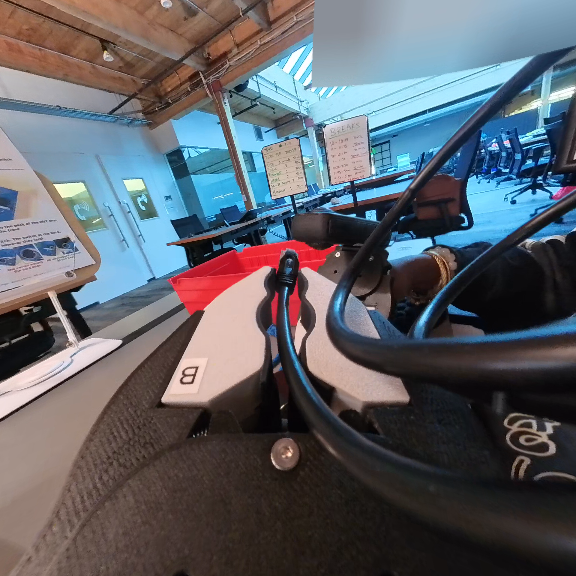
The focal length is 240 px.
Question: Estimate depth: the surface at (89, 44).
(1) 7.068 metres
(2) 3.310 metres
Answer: (2)

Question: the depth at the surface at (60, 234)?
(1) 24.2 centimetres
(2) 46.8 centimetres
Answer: (2)

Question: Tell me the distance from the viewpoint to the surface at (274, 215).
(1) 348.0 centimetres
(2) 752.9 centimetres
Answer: (1)

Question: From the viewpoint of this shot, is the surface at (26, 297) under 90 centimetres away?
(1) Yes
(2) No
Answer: (1)

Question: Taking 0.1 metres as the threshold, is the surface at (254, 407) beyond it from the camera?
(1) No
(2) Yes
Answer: (1)

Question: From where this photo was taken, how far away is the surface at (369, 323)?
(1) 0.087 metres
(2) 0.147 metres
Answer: (1)

